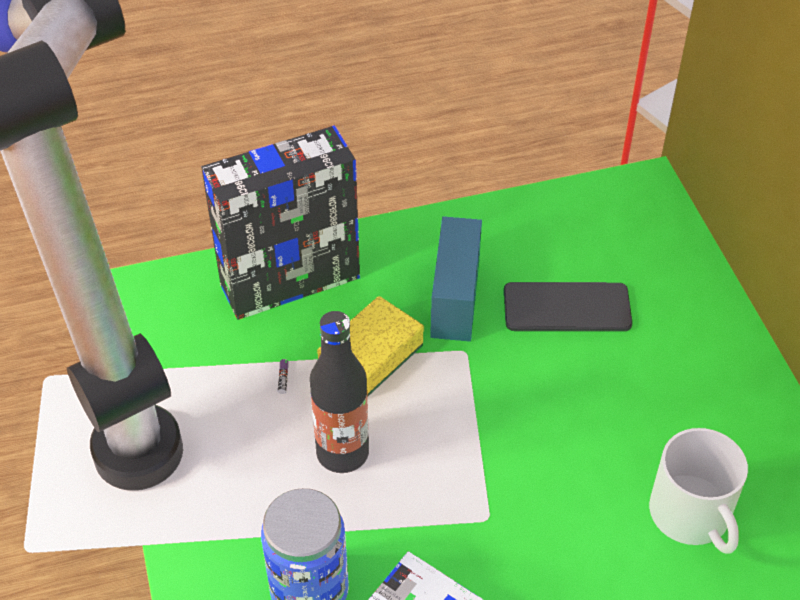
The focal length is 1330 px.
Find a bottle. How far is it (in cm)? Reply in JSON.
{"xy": [339, 399], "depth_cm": 136.9}
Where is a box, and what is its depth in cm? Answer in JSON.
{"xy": [284, 220], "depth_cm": 152.3}
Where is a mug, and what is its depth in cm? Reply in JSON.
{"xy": [704, 476], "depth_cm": 146.3}
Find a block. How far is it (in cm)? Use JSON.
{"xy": [455, 279], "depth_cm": 155.7}
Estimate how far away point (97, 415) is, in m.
1.345
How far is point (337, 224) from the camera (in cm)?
156.8
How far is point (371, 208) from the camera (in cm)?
277.2
